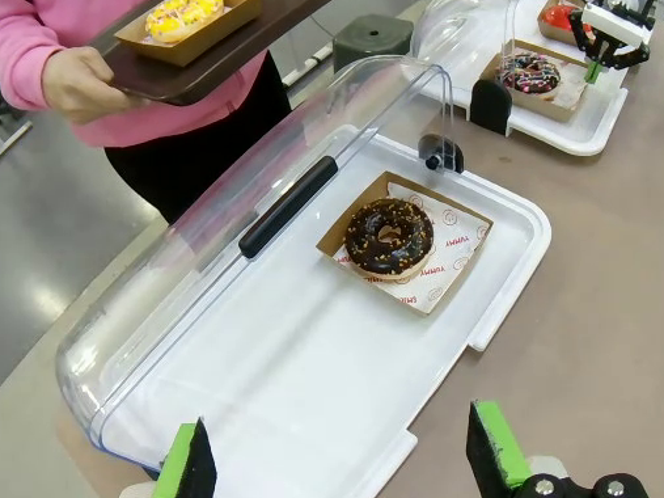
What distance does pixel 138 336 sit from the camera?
29.6 cm

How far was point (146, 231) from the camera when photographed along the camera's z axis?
73.01 inches

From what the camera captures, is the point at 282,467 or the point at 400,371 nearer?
the point at 282,467

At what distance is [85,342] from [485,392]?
34.8 cm

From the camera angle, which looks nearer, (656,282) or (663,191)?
(656,282)

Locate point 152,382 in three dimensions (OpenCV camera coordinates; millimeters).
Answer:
(-195, 143, 476)

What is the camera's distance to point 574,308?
17.46 inches

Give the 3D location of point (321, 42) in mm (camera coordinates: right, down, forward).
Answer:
(-53, -1108, 2385)

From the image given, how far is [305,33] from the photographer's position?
8.094 feet

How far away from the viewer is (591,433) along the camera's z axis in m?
0.373

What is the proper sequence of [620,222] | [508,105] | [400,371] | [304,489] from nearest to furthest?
1. [304,489]
2. [400,371]
3. [620,222]
4. [508,105]

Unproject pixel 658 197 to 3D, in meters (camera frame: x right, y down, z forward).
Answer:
(0.409, -0.071, 0.496)

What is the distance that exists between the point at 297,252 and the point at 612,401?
1.215 feet

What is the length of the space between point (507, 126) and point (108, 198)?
1914 mm

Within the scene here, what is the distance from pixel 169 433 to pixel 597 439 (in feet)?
1.381

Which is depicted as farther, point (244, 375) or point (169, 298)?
point (244, 375)

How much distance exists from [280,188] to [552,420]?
318 millimetres

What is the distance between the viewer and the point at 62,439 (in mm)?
453

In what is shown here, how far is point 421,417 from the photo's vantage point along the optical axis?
414 millimetres

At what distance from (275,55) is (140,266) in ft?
7.747

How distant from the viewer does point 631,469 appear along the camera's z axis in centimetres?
34.5

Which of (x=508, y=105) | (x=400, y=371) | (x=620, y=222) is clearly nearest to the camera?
(x=400, y=371)

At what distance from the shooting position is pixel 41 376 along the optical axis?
1.525 m
